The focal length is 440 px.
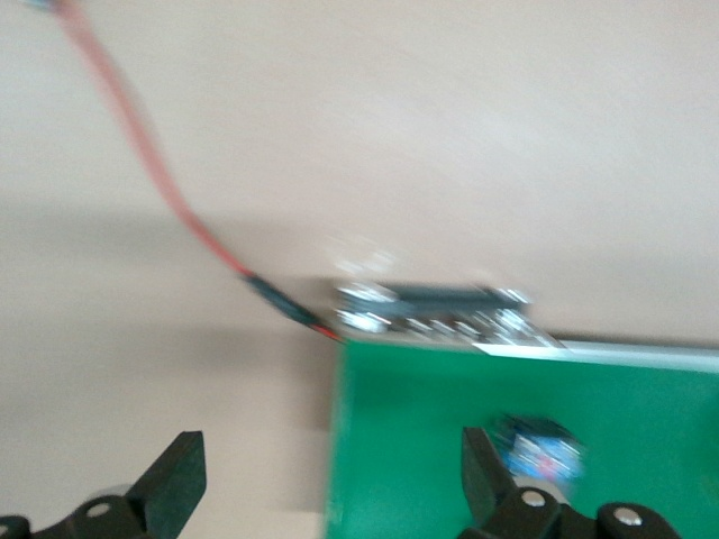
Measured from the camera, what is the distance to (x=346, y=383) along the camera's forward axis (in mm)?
250

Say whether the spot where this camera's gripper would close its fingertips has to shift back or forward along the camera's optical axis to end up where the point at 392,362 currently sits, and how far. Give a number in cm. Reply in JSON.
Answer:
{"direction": "forward", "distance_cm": 8.3}

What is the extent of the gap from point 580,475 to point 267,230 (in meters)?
0.25

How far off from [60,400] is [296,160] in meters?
0.23

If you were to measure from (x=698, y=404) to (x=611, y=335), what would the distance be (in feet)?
0.25

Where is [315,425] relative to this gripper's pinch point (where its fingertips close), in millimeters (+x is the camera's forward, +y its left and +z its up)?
(161, 26, -51)

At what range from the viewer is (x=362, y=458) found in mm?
259

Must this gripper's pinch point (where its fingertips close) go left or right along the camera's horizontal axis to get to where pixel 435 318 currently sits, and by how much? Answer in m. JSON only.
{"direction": "right", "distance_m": 0.053}

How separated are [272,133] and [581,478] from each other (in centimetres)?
29.3

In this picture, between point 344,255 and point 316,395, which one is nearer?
point 344,255

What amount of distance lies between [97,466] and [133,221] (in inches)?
7.24

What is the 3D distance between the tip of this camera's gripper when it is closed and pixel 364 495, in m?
0.12

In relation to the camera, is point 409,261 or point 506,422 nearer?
point 506,422

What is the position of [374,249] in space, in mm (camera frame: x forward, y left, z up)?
(301, -8, 17)

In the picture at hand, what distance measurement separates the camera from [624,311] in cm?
33.1

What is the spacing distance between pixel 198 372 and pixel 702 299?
1.264 ft

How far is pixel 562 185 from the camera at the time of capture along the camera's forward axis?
0.30m

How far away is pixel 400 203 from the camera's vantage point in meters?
0.30

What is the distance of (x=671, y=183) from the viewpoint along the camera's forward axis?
31.2cm

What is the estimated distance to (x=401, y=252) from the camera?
0.995 feet

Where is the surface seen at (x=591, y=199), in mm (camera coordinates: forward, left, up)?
(309, -163, 54)

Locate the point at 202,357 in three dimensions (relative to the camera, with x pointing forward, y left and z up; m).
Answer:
(0.306, 0.113, -0.059)

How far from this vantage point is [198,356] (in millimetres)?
305

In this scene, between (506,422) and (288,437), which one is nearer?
(506,422)

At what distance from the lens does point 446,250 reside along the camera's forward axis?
1.005ft
